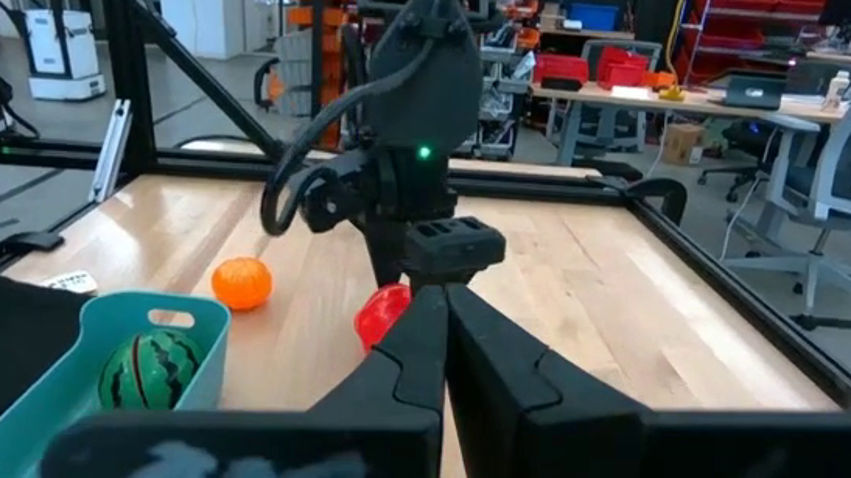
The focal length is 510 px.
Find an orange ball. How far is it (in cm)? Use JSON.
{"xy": [240, 279], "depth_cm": 43.6}
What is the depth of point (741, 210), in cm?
281.0
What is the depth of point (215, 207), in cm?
63.7
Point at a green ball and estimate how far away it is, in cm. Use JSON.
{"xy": [150, 369], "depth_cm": 29.4}
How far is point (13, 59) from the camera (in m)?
3.72
